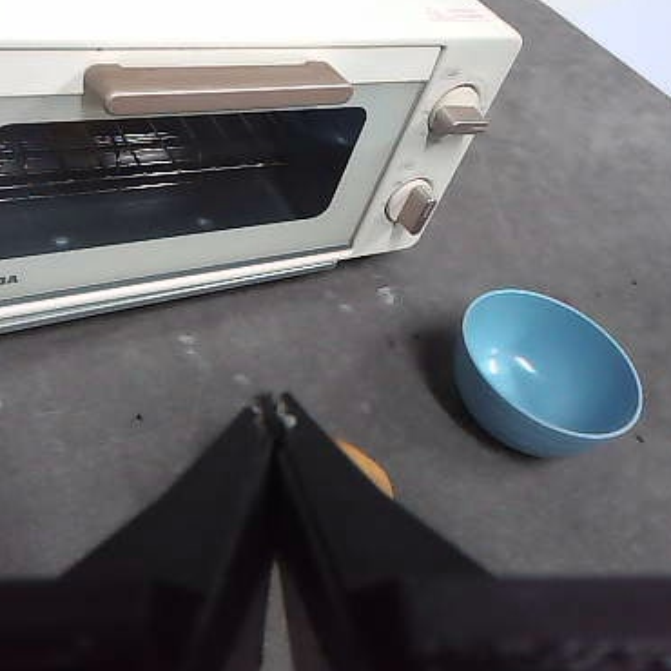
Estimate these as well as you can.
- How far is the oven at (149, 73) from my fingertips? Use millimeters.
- around 286 mm
